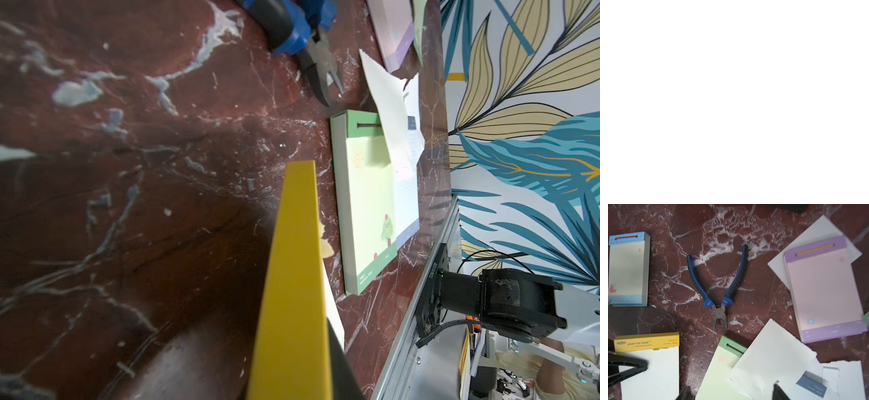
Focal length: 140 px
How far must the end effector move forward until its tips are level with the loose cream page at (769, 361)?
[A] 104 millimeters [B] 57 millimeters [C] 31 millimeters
A
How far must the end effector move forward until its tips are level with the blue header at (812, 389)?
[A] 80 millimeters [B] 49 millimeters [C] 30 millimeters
A
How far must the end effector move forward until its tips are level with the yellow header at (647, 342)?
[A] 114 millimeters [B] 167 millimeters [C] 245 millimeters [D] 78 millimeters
A
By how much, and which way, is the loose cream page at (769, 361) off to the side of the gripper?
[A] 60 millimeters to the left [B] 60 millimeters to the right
B
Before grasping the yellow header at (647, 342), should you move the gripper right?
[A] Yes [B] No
B
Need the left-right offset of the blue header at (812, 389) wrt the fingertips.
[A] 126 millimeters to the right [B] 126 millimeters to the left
A
